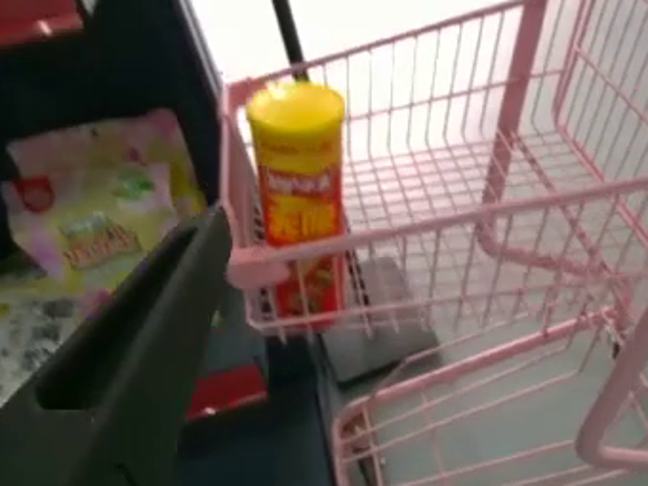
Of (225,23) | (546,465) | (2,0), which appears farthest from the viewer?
(225,23)

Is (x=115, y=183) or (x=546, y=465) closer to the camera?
(x=115, y=183)

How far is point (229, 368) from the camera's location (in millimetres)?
686

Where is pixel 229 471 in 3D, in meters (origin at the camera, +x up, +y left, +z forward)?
(-0.373, 0.149, 1.042)

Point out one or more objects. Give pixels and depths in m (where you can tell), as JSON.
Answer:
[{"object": "pink wire cart", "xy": [612, 250]}, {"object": "yellow lid", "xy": [296, 109], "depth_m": 0.443}]

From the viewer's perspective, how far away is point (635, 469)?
2.266ft

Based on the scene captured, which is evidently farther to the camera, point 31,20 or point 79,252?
point 79,252

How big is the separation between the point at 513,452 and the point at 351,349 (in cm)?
37.0

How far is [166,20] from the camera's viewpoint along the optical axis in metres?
0.699

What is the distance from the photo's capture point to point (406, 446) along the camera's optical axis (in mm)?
1130

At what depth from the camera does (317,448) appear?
103.3 centimetres

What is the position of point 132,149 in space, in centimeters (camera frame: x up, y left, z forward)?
(10.2, 20.6, 72.3)

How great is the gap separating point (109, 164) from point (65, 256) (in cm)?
11.2

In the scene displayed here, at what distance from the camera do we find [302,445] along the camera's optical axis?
1042mm

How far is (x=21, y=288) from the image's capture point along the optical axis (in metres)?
0.811

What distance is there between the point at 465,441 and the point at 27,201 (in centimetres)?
82.6

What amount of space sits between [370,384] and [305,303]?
29.10 inches

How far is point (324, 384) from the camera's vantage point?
3.835 feet
